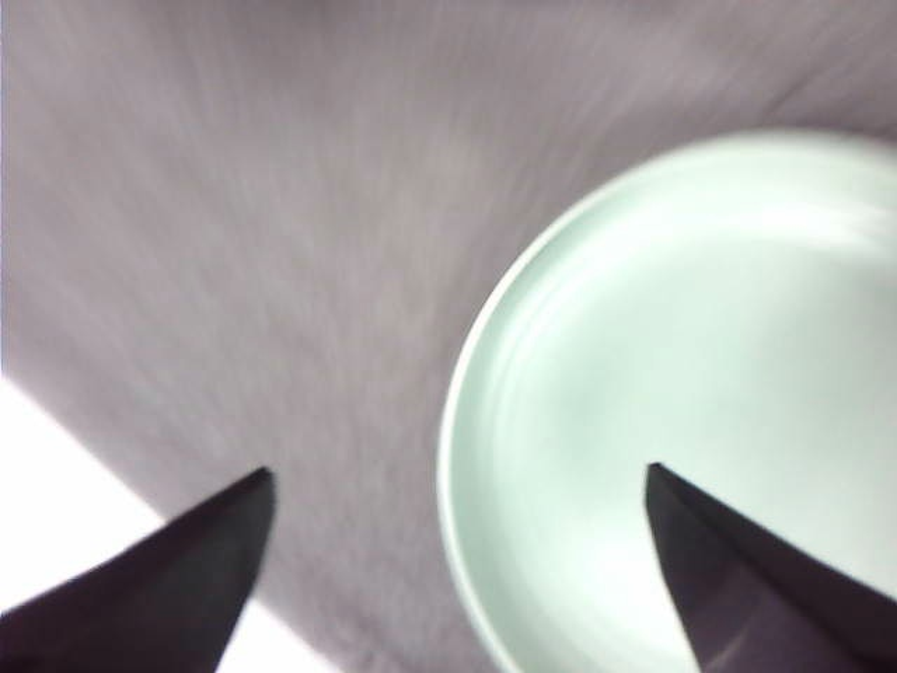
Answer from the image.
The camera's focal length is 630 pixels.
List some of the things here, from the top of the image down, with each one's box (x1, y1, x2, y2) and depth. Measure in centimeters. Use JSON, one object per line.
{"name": "gray cloth", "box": [3, 0, 897, 673], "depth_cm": 23.5}
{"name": "light green plate", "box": [439, 132, 897, 673], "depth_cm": 21.3}

